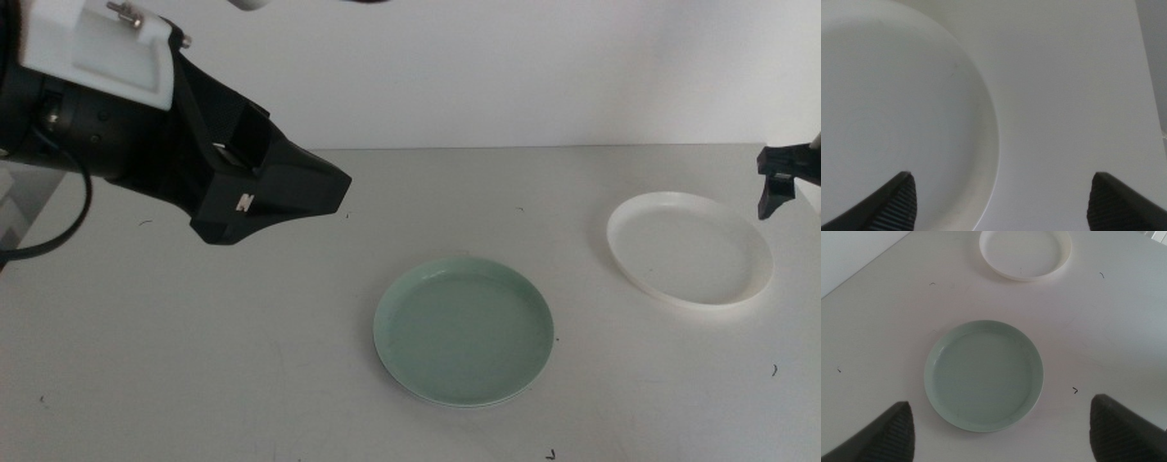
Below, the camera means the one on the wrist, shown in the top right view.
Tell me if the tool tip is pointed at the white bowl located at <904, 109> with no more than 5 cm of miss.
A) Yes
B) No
B) No
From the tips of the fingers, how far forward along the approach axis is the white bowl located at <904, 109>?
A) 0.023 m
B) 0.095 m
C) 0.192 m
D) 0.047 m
B) 0.095 m
